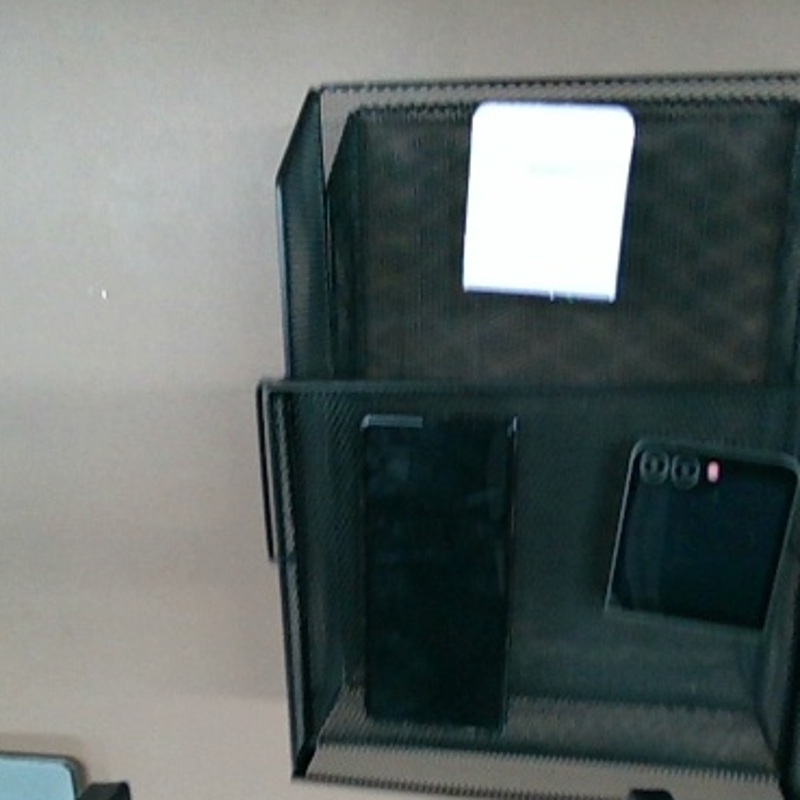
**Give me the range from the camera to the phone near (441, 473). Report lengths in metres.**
Approx. 0.387 metres.

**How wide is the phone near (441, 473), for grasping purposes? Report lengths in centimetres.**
Approx. 7.1 centimetres.

